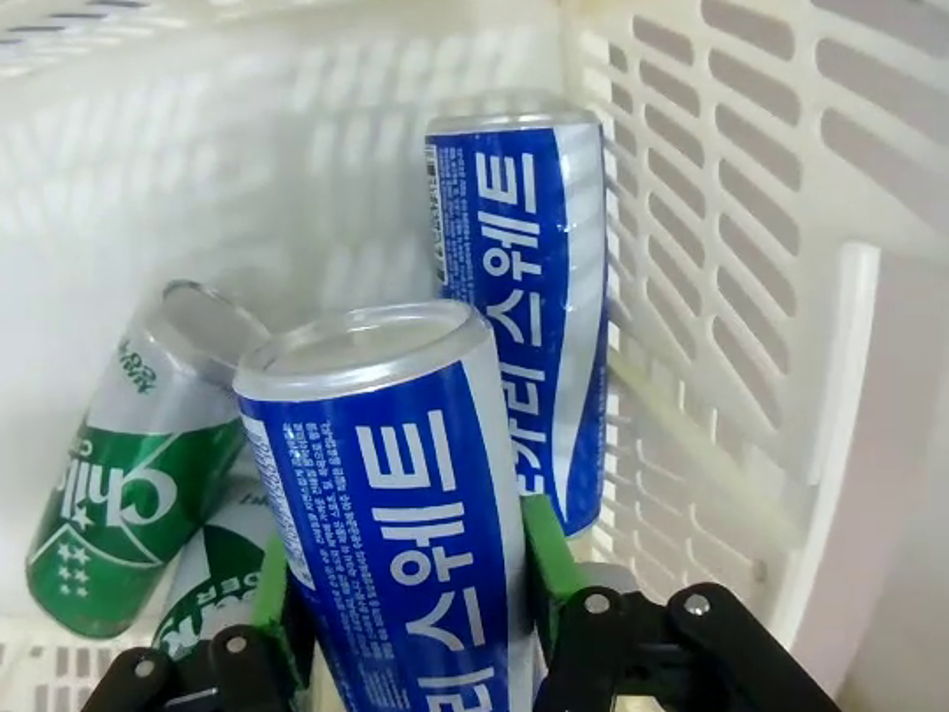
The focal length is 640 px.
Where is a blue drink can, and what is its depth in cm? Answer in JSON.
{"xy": [387, 505], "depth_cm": 11.3}
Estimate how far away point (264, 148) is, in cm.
20.0
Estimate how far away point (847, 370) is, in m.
0.09
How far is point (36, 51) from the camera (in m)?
0.16
